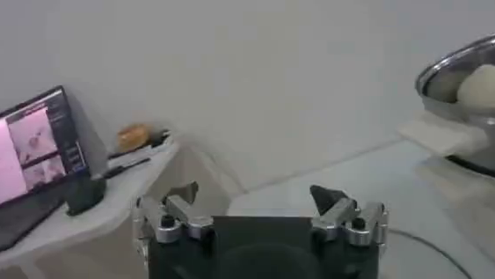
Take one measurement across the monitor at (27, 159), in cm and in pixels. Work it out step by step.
True span ≈ 23.3 cm
Edges: (9, 110), (38, 189)
Span in pixels = √((38 − 9)² + (189 − 110)²) = 84 px
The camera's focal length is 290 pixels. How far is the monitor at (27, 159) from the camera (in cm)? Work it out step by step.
Distance = focal length × true span ÷ span in pixels = 290 × 23.3 ÷ 84 = 80.4 cm
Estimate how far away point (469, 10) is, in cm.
59.8
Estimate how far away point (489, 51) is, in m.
0.411
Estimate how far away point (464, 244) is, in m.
0.386
